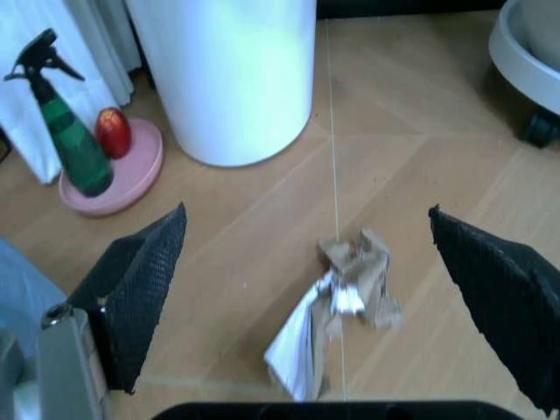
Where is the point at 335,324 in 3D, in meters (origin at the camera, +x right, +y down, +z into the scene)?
(0.083, 0.121, 0.402)

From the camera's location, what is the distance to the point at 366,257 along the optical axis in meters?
0.427

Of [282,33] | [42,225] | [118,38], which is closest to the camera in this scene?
[282,33]

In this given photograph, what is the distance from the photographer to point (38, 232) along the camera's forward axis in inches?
21.63

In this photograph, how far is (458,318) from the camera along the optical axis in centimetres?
40.6

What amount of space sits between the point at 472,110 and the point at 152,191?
0.711 meters

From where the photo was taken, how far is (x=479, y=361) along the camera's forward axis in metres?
0.376

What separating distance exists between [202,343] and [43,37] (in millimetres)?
436

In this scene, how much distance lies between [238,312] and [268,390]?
0.099 m

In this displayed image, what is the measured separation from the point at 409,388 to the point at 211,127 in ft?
1.477

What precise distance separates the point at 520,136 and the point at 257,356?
0.619 metres

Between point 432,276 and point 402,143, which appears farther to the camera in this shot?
point 402,143

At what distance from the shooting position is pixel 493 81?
0.665m

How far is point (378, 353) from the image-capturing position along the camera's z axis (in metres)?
0.392

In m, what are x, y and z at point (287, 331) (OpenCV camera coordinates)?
(0.013, 0.117, 0.367)

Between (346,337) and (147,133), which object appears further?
(147,133)

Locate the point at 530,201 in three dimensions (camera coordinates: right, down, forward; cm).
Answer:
(45.0, -1.3, 49.3)

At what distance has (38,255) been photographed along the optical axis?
0.521 meters

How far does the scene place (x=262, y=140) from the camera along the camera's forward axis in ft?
1.823

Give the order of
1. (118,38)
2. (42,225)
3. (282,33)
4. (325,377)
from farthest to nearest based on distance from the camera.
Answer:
(118,38) → (42,225) → (282,33) → (325,377)

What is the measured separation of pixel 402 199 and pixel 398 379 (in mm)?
247

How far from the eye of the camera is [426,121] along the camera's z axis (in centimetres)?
61.7
